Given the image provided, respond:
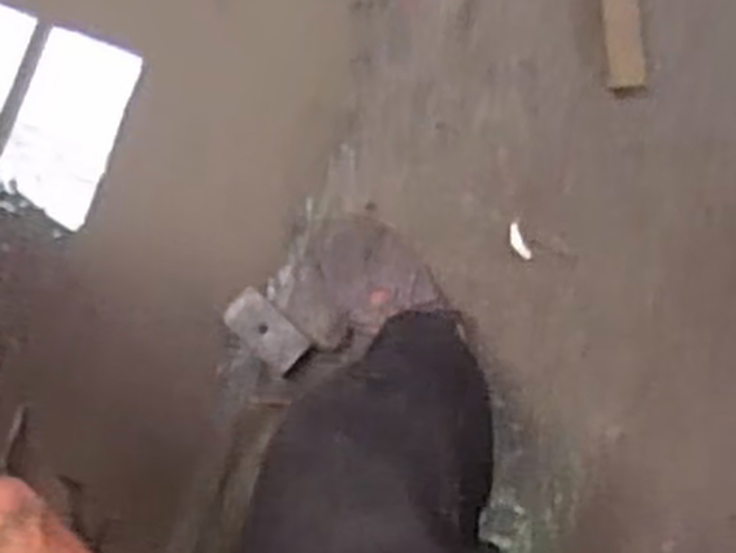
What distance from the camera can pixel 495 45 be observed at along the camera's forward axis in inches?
50.64

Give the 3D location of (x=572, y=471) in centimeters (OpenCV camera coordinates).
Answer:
(22.7, 21.7, 125.8)

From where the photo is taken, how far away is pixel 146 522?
1221 mm

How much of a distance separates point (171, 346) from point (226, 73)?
0.987 feet

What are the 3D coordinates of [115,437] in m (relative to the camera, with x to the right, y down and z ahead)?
(-0.271, 0.174, 1.230)

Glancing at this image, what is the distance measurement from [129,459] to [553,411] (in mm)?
467

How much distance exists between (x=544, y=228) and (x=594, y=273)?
0.246ft

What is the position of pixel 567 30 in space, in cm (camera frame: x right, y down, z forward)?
(22.4, -27.5, 129.0)

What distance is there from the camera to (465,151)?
128.0 cm

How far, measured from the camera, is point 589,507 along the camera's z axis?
125.2 cm

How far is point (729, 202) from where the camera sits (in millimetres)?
1283

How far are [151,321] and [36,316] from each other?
121 millimetres

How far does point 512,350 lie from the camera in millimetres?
1267

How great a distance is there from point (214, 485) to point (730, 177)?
666 mm

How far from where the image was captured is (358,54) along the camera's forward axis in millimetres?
1272

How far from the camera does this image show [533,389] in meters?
1.267

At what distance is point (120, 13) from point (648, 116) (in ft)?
1.962

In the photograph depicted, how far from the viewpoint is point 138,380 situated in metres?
1.235
